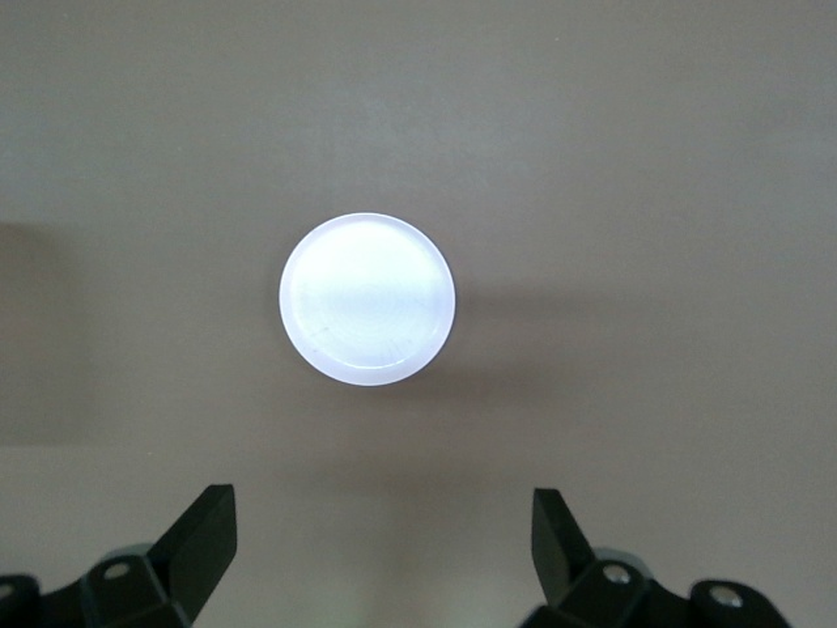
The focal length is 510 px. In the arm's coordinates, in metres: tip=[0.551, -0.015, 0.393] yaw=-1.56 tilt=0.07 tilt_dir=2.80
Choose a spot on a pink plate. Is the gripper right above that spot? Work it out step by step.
Pink plate: at (368, 298)
Where the gripper would land: (416, 307)
Gap right in the picture ≈ -0.052 m
Gap up in the picture ≈ 0.010 m
Picture right, in the arm's axes = (cos(yaw), sin(yaw)) = (cos(-1.56), sin(-1.56)) = (0.011, -1.000)
Picture up, in the arm's axes = (-sin(yaw), cos(yaw)) = (1.000, 0.011)
Move = gap right × picture right + gap up × picture up = -0.052 × (0.011, -1.000) + 0.010 × (1.000, 0.011) = (0.009, 0.052) m
Goal = tip + move = (0.551, -0.015) + (0.009, 0.052) = (0.560, 0.037) m
Distance to move = √(0.009² + 0.052²) = 0.053 m
Lined up (within 0.02 m)? 0.053 ≥ 0.02, so no
